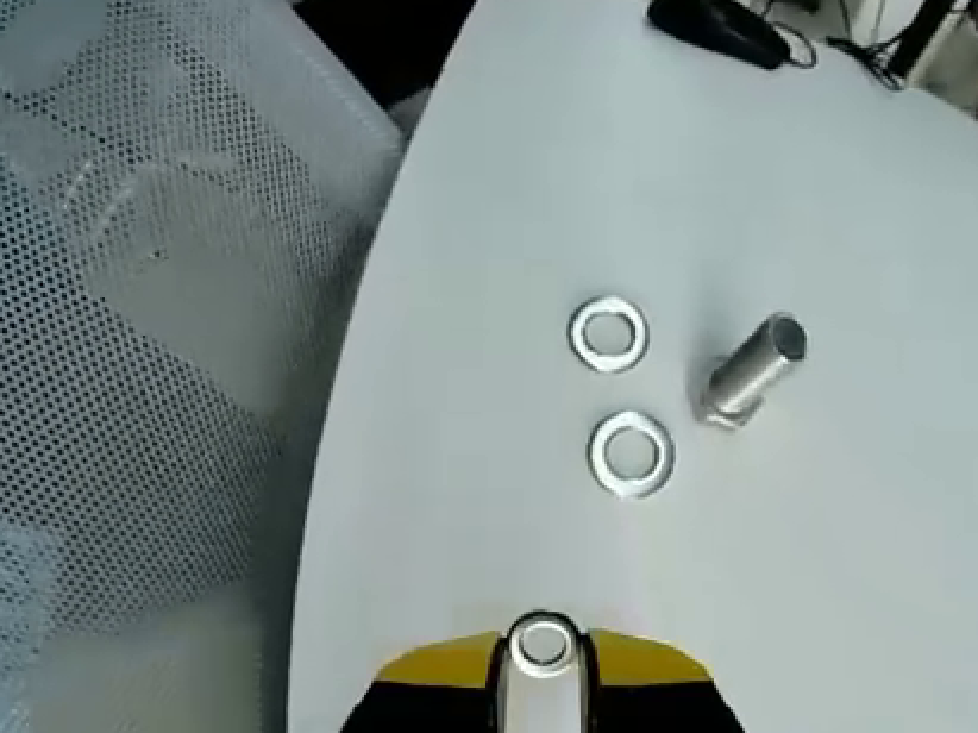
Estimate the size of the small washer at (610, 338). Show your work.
Physical span ≈ 3.4 cm
Edge pixels: (591, 300), (624, 366)
Apparent span = √((624 − 591)² + (366 − 300)²) = 74 px
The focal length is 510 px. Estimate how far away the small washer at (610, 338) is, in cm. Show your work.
Depth = focal length × physical span ÷ apparent span = 510 × 3.4 ÷ 74 = 23.4 cm
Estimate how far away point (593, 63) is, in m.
0.28
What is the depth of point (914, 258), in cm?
23.5
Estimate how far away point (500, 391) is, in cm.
21.7
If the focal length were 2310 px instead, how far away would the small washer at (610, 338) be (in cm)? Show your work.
Depth = focal length × physical span ÷ apparent span = 2310 × 3.4 ÷ 74 = 106.1 cm
